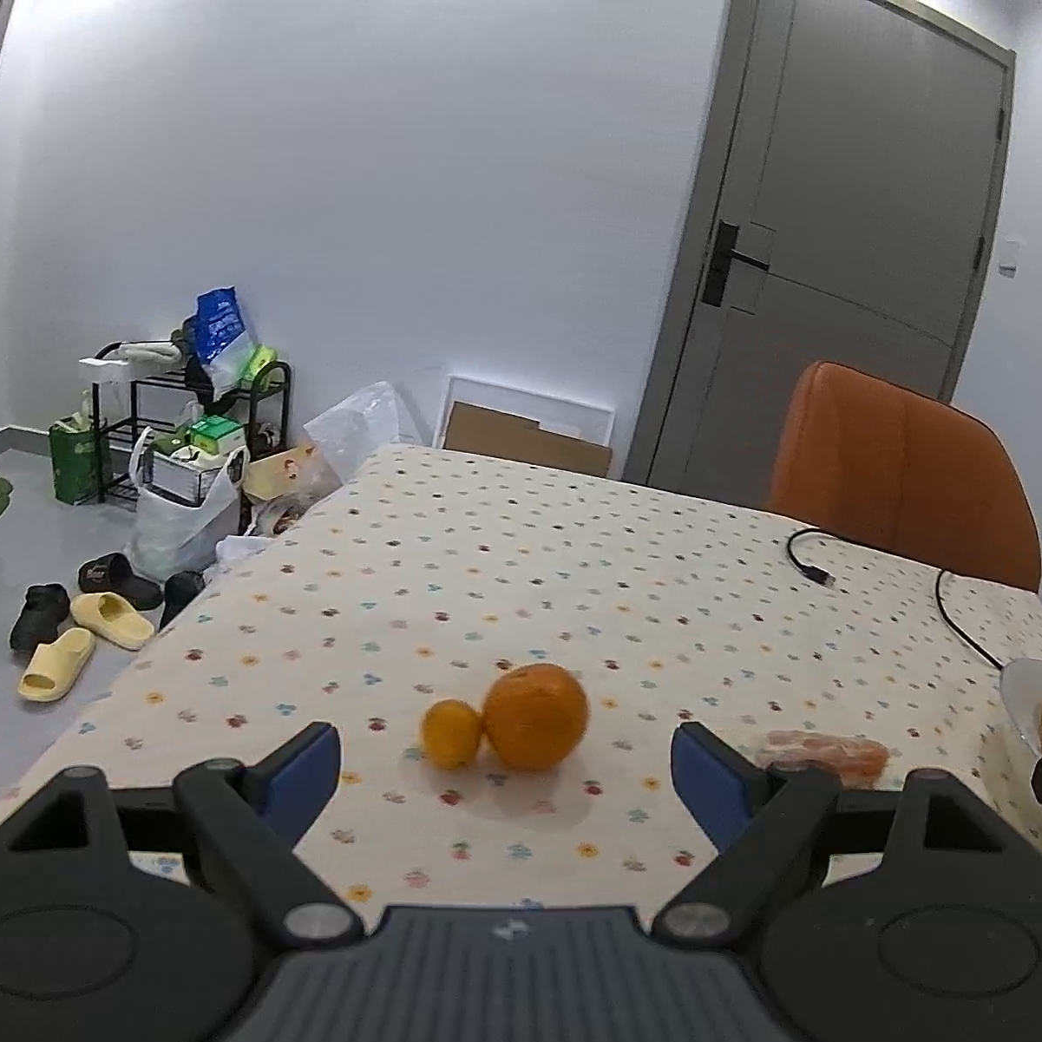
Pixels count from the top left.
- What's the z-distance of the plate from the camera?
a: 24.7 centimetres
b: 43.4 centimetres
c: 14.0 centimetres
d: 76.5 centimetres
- a
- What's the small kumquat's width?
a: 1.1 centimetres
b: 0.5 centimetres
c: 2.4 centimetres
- c
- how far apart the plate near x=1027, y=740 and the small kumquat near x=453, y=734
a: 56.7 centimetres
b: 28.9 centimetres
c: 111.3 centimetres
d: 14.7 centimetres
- b
